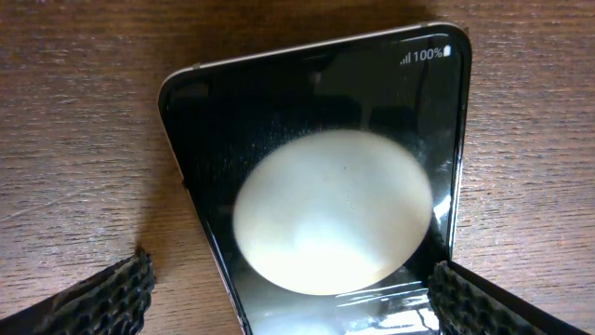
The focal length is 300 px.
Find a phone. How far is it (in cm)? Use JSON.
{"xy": [378, 83], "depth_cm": 7.2}
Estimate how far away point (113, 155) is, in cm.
8.0
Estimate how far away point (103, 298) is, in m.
0.072
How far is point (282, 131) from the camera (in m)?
0.076
